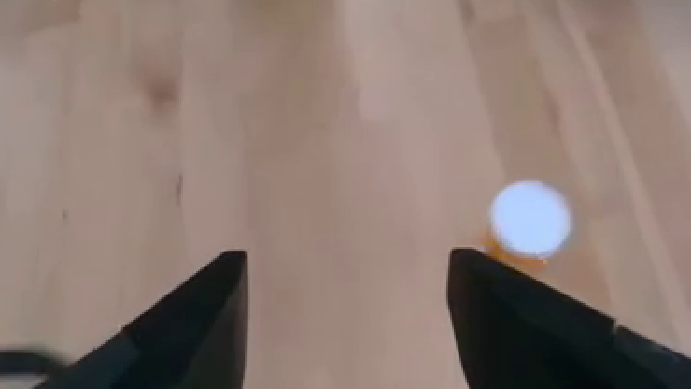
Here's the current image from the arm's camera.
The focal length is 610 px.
**Operator question: is the round white cap on the right of the gripper?**
Yep

**If we only count the gripper's forward direction, how far is the round white cap from the fingertips? Answer in a sentence.**
Ignoring sideways offset, the round white cap is ahead of the fingertips along the gripper's pointing direction by 233mm.

